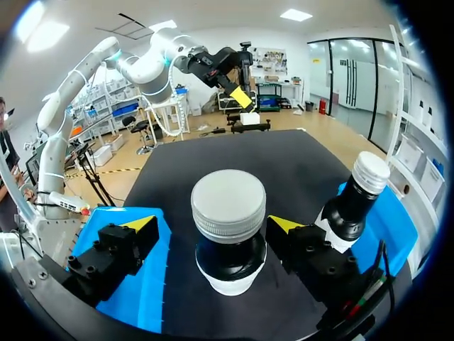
Does a 7.6 centimetres opening suffice to grasp the bottle cap at pixel column 229, row 197 across its width?
Answer: yes
